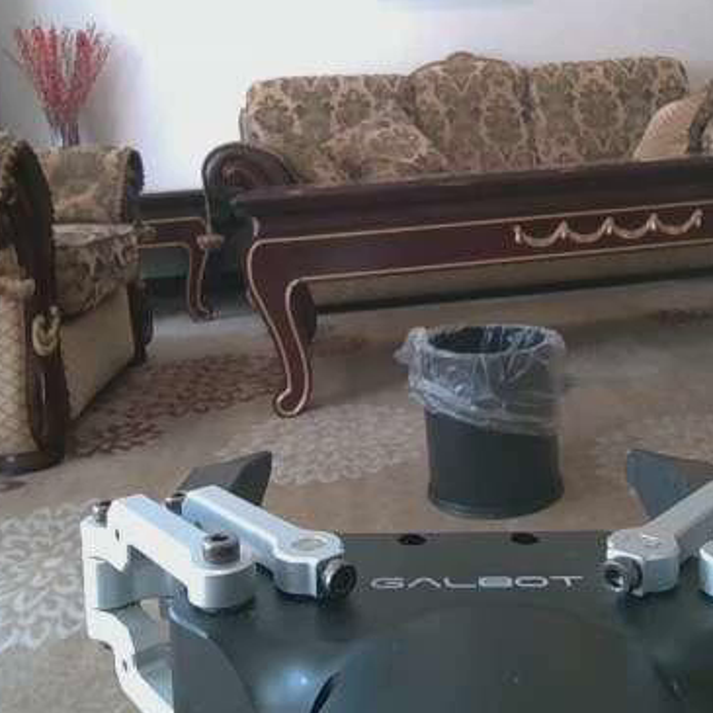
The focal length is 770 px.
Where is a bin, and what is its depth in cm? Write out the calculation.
Pixel: (487, 422)
Opposite edges: (424, 420), (557, 420)
Apparent size = 557 - 424 = 133 px
Physical size ≈ 20.4 cm
Distance from the camera = focal length · physical size / apparent size = 770 · 20.4 / 133 = 118.1 cm
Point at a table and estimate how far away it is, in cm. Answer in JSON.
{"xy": [604, 202], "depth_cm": 178.0}
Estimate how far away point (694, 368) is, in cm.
188.4
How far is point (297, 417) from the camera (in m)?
1.770
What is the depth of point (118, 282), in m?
1.967
